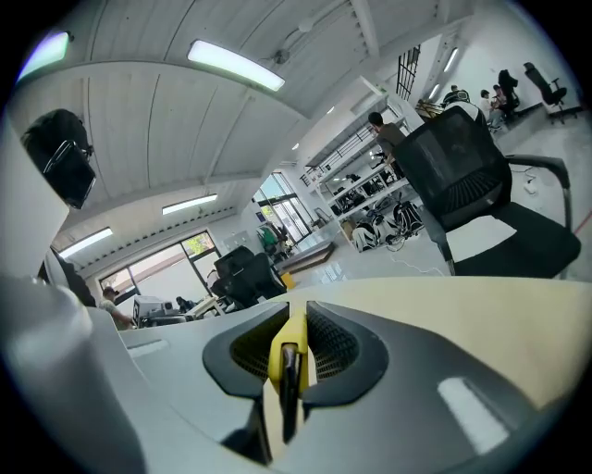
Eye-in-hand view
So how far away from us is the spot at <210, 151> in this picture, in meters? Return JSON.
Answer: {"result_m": 1.90}
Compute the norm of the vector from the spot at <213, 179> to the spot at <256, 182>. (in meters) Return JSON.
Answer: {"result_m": 1.18}
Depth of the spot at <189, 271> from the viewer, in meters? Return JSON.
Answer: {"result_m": 3.28}
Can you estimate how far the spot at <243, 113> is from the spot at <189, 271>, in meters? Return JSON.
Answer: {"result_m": 3.99}
